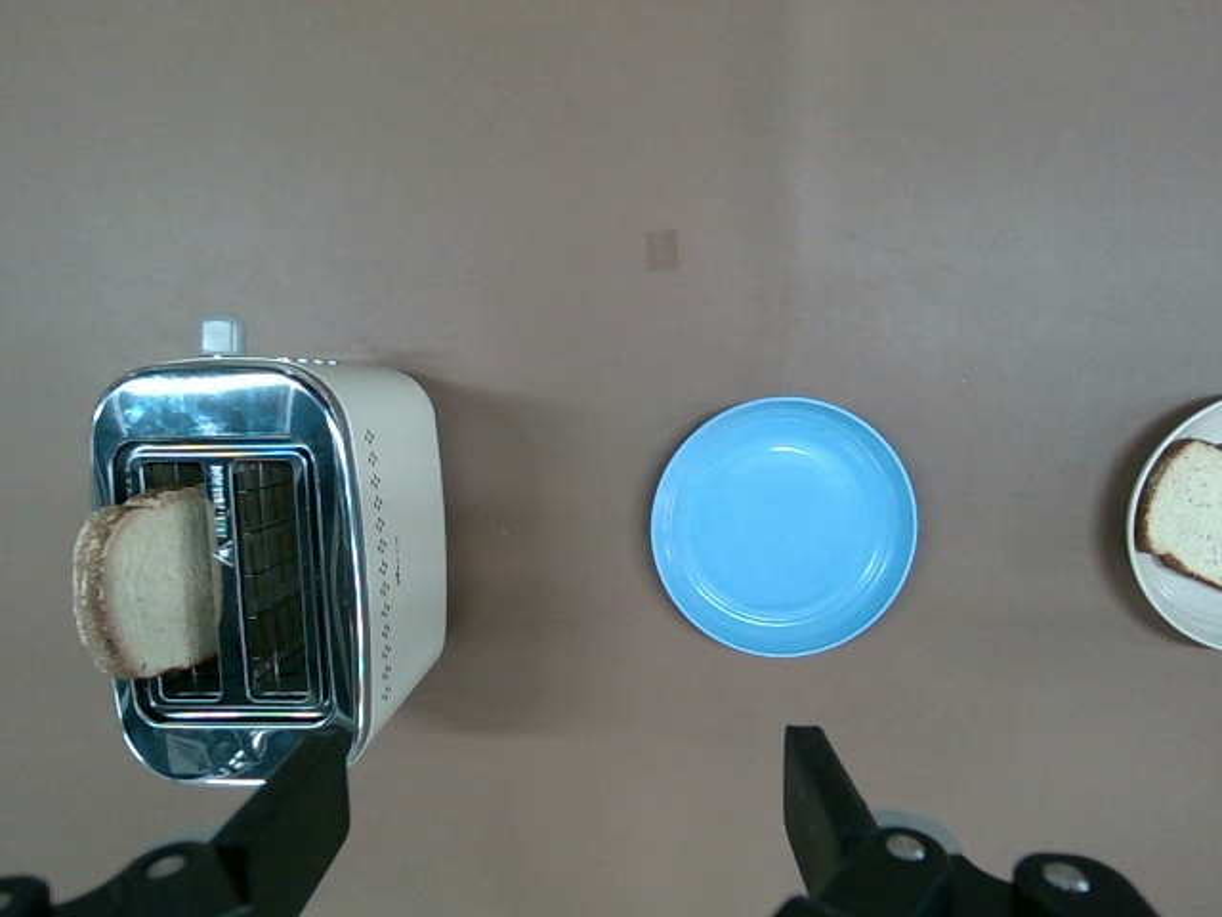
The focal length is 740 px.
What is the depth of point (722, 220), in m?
0.552
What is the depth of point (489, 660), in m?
0.599
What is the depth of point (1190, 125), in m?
0.529
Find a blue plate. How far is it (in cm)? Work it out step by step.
Pixel: (783, 505)
Endpoints: (652, 527), (917, 527)
Apparent size = 917 - 652 = 265 px
True size ~ 19.8 cm
Distance from the camera = focal length * true size / apparent size = 740 * 19.8 / 265 = 55.3 cm
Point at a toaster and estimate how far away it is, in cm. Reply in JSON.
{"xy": [312, 457], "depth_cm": 40.5}
